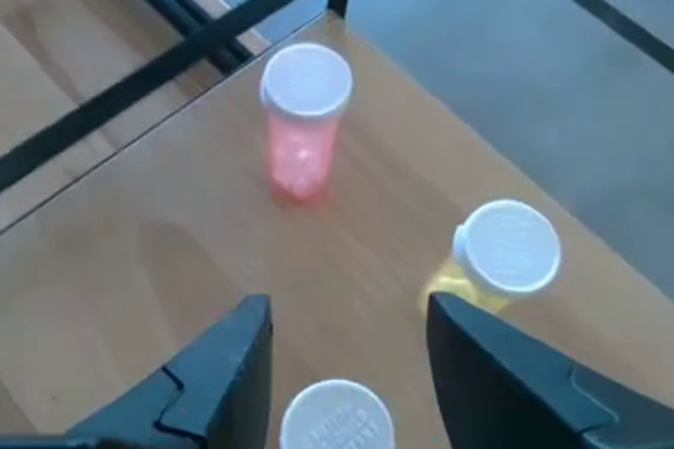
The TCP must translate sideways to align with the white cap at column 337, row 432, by 0.3 cm to the left.
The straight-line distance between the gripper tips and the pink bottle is 8.7 cm.
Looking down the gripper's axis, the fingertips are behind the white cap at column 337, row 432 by 1.0 cm.
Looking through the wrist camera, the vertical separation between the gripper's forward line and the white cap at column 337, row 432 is 3.7 cm down.
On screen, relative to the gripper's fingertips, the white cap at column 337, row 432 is lower.
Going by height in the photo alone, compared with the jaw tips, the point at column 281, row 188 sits higher.
